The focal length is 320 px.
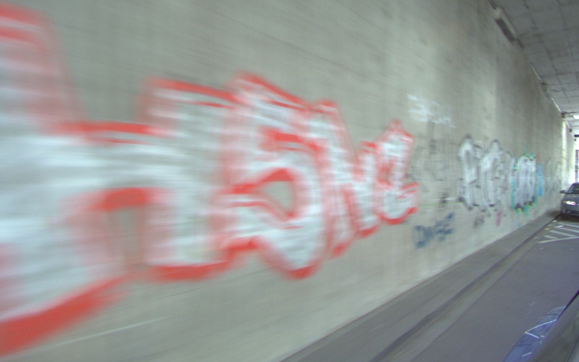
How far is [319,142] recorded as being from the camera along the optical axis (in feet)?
9.04

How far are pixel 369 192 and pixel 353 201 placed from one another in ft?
1.07

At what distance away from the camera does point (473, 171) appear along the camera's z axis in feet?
18.9

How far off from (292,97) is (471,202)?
482cm

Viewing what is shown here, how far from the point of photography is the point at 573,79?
12.4 meters

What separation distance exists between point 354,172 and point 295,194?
2.84 feet

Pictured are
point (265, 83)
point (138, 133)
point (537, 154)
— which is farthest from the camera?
point (537, 154)

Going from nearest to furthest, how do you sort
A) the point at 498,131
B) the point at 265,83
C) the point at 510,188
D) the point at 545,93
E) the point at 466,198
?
the point at 265,83, the point at 466,198, the point at 498,131, the point at 510,188, the point at 545,93

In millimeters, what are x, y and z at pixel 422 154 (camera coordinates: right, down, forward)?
(1754, -337, 4324)

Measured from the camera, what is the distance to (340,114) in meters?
2.99

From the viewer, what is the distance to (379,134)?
11.5 ft

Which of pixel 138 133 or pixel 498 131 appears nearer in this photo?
pixel 138 133

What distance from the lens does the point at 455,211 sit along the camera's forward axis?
5.29 meters

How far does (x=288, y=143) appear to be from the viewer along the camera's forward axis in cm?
249

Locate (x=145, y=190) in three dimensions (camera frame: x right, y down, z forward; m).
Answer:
(-0.76, 0.05, 1.67)

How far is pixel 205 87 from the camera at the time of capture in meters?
1.92

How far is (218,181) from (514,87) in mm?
9198

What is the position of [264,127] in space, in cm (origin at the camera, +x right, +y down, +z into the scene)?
(-18, -37, 230)

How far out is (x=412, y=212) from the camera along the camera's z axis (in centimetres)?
415

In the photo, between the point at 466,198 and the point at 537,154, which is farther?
the point at 537,154

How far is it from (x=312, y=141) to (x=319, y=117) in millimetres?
230

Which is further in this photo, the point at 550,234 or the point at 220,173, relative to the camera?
the point at 550,234

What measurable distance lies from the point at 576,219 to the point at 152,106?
1525cm
